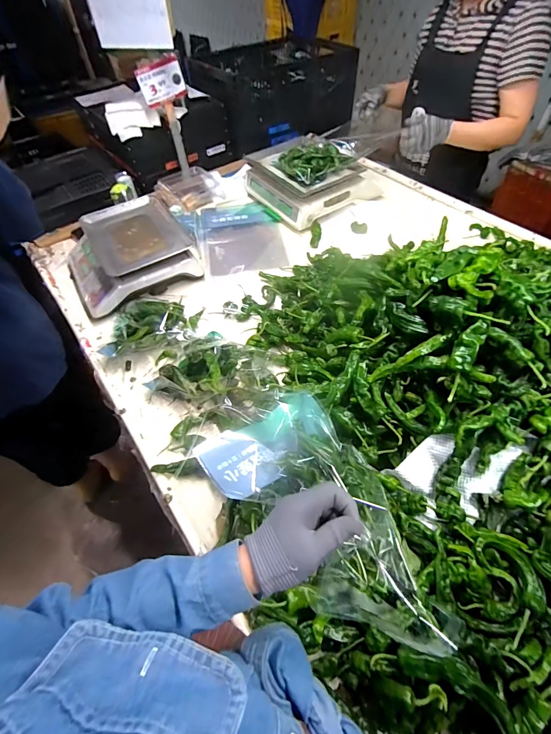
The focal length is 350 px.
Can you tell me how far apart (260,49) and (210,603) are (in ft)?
6.296

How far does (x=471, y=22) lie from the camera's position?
3.197 feet

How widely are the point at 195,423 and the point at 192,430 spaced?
0.59 inches

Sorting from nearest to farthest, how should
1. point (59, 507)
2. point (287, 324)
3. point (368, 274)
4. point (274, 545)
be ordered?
1. point (274, 545)
2. point (368, 274)
3. point (287, 324)
4. point (59, 507)

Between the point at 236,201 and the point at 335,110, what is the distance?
2.138 ft

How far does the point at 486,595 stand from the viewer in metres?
0.472

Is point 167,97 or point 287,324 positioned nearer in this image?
point 287,324

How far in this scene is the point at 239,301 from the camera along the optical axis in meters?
0.910

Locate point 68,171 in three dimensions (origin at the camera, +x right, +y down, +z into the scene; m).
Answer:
(-0.717, -0.681, 1.217)

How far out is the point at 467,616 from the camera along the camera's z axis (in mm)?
469

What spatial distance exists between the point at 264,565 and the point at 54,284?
1.009 metres

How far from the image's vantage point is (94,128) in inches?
51.53

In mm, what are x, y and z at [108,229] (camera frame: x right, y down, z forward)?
(-464, -384, 976)

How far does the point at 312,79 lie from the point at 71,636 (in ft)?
5.712

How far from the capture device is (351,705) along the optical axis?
457mm

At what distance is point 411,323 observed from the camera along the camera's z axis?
56.7cm

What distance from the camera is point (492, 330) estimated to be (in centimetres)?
50.1

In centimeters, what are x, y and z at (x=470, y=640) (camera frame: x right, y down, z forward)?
(23.7, 33.4, 42.7)

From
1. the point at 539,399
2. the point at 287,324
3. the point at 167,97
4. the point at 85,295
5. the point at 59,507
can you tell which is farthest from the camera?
the point at 59,507

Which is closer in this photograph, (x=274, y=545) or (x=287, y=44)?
(x=274, y=545)

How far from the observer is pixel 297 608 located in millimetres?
473

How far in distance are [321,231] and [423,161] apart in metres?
0.476

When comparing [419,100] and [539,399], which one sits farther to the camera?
[419,100]
